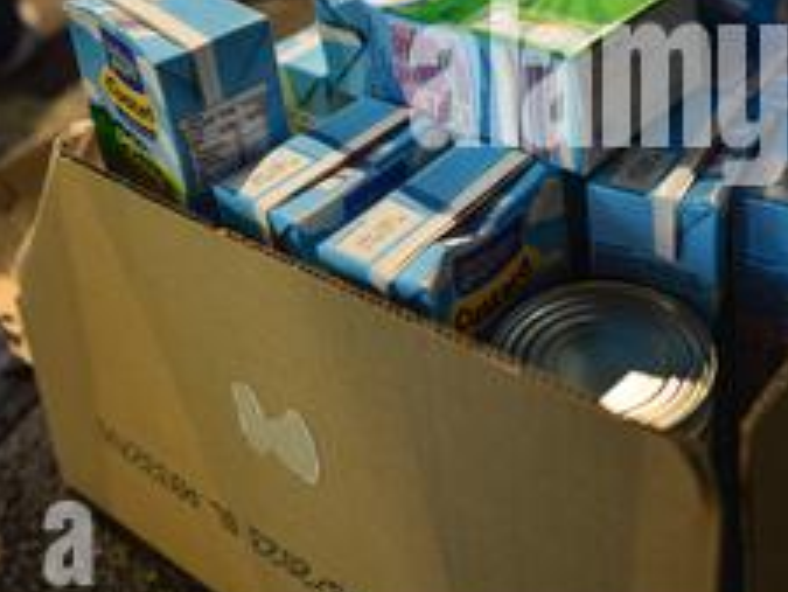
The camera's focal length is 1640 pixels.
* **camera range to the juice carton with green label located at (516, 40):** 26.1 in
